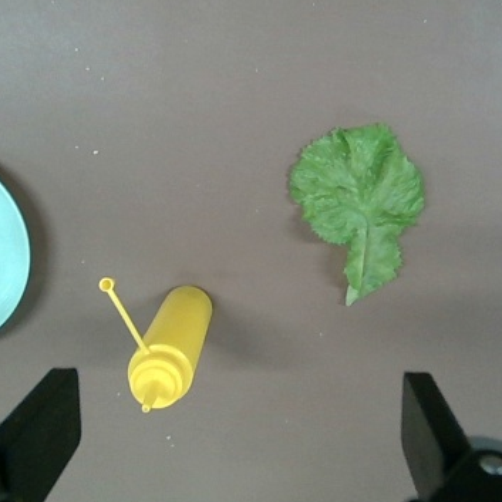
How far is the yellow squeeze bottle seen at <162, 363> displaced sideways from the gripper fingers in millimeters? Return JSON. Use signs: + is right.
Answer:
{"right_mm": -71}
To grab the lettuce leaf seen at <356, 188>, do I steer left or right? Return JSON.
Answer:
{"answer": "right"}
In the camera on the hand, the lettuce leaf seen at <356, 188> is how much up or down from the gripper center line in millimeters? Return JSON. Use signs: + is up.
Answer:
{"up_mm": 15}
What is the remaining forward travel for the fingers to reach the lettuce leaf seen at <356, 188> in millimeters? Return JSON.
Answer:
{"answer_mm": 351}
